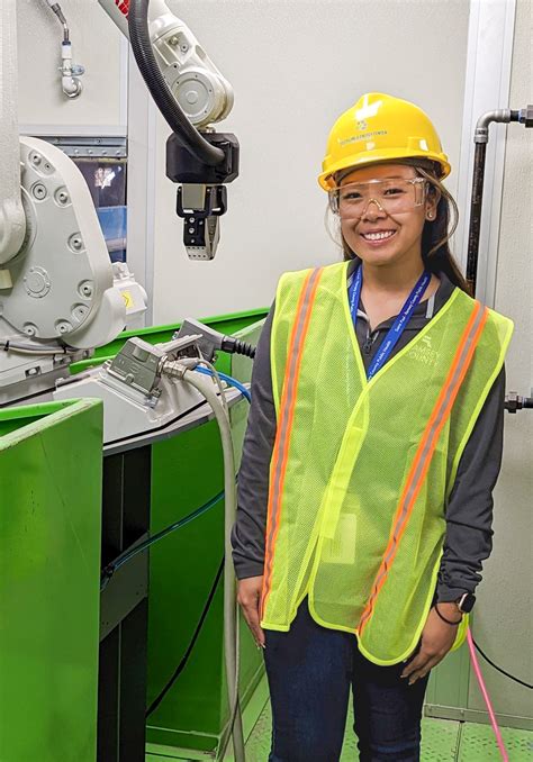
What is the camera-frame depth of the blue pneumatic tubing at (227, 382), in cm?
198.4
